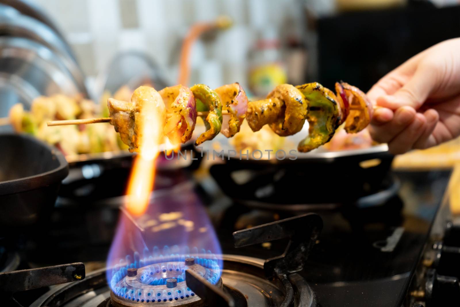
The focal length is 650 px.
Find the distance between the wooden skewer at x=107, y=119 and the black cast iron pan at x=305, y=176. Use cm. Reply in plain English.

Around 23.6 cm.

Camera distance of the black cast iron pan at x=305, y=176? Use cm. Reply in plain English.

Depth: 60.1 cm.

